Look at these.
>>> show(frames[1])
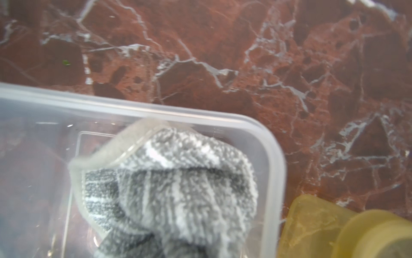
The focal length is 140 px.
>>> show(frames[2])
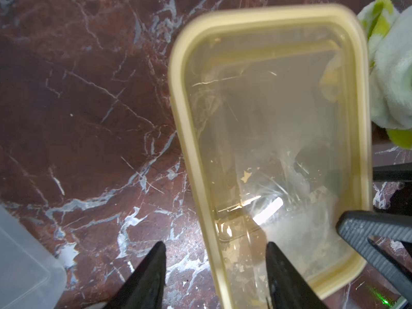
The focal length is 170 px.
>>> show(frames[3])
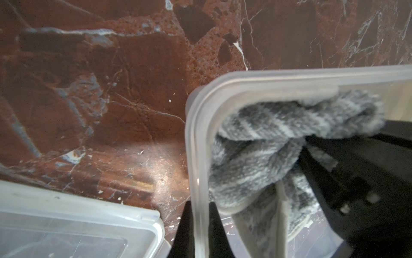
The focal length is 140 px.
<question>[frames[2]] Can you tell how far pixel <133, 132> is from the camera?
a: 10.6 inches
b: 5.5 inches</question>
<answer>b: 5.5 inches</answer>
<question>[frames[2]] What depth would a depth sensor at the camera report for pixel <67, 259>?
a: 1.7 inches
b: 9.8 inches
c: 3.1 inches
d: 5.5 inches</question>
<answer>d: 5.5 inches</answer>
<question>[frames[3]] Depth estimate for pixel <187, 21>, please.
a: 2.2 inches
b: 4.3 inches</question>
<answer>b: 4.3 inches</answer>
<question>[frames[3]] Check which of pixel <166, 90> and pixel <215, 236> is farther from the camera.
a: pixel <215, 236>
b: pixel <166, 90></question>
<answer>b: pixel <166, 90></answer>
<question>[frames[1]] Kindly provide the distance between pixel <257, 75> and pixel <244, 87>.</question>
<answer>0.7 inches</answer>
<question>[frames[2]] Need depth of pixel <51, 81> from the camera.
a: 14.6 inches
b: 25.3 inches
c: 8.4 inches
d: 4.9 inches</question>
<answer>d: 4.9 inches</answer>
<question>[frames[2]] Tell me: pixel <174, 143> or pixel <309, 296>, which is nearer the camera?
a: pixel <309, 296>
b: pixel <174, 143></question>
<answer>a: pixel <309, 296></answer>
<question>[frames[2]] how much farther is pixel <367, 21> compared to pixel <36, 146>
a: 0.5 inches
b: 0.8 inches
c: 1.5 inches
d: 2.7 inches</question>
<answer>c: 1.5 inches</answer>
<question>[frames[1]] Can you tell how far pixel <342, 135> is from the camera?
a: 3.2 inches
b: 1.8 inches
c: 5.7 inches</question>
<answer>c: 5.7 inches</answer>
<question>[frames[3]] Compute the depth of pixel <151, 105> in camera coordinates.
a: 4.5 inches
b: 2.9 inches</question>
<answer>a: 4.5 inches</answer>
